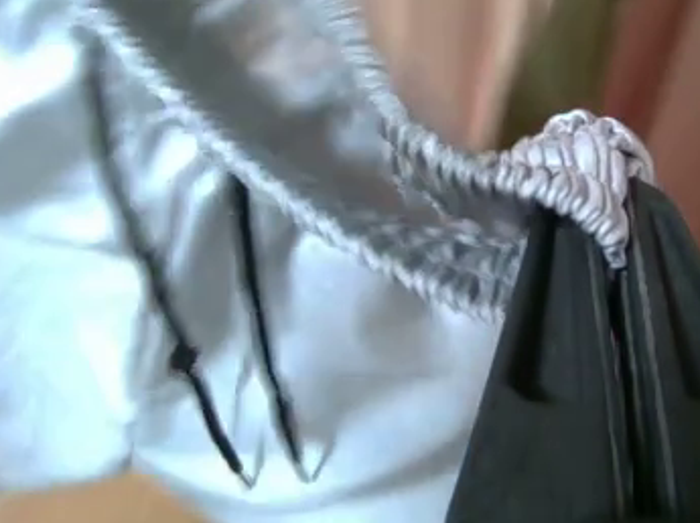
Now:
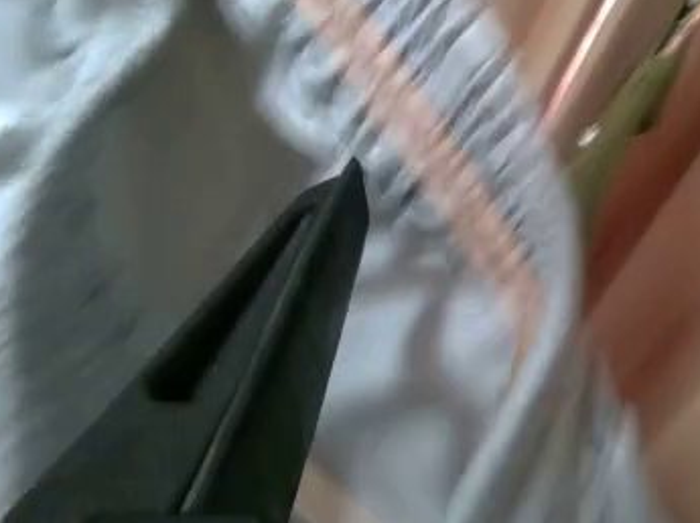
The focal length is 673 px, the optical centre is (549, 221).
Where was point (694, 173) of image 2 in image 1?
[697, 19]
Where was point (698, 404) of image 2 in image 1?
out of view
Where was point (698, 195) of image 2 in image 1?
out of view
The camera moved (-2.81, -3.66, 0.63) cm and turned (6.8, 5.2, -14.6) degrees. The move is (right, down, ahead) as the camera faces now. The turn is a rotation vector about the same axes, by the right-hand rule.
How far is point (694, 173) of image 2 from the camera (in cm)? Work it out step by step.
Match in image 1: (697, 19)
Lens distortion: small
Corrected for the turn = (697, 19) rotated by (-6.8, -5.2, 14.6) degrees = (666, 139)
Shift in y = 139 - 173 = -34 px
Pixels from centre = 139 - 221 = -82 px
Depth = (focal length · move down - pixels from centre · move ahead) / shift = (673 · (-3.66) - (-82) · 0.63) / (-34) = (-2463.18 - (-51.66)) / (-34) = -2411.52 / (-34) = 70.9 cm
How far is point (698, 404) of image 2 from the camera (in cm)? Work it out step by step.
Match in image 1: out of view, so can't triangulate
Estimated depth ≈ 84.4 cm
